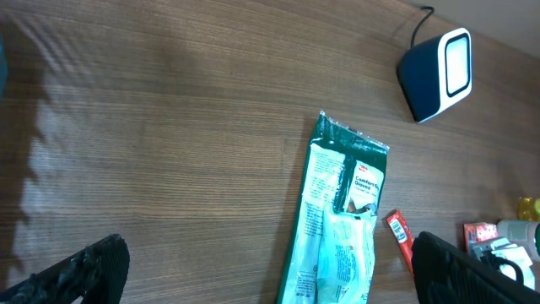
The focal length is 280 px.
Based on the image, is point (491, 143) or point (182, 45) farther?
point (491, 143)

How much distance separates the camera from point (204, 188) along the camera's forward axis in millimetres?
303

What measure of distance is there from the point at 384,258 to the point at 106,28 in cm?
45.1

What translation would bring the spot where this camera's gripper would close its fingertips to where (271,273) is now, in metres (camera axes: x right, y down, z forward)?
(0.001, 0.107, 0.224)

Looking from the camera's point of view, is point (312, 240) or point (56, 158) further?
point (312, 240)

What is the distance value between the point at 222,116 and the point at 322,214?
171 mm

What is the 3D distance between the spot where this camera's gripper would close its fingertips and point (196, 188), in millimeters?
219

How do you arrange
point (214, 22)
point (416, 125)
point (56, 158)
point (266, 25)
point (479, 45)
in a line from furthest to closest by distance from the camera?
1. point (479, 45)
2. point (416, 125)
3. point (266, 25)
4. point (214, 22)
5. point (56, 158)

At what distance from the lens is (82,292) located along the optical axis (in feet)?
0.239

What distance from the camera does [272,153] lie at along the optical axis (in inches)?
13.51

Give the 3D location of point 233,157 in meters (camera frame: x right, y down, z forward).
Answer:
(-0.045, 0.005, 0.321)

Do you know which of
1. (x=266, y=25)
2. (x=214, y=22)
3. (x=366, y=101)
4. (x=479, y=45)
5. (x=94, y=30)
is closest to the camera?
(x=94, y=30)

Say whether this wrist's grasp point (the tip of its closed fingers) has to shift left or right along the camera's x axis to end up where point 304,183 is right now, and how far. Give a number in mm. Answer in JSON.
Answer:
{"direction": "right", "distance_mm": 41}

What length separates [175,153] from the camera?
296 millimetres

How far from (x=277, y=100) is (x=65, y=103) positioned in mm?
228

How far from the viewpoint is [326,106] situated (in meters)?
0.389

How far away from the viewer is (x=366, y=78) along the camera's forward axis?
429 mm

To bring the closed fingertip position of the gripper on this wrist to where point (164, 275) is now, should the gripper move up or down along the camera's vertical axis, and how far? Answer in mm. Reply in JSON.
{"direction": "down", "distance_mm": 90}

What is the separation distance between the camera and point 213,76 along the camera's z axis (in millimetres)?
326

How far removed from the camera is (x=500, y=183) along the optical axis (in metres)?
0.541

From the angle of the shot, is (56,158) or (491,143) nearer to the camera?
(56,158)

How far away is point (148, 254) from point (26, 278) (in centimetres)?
9.5

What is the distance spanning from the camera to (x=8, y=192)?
235 mm

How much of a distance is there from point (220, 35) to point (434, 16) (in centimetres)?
44.1

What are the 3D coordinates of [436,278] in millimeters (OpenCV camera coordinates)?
(47, 35, 77)

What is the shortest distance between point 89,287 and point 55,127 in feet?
0.798

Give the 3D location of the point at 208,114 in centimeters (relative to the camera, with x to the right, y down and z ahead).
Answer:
(-7.3, -4.4, 31.7)
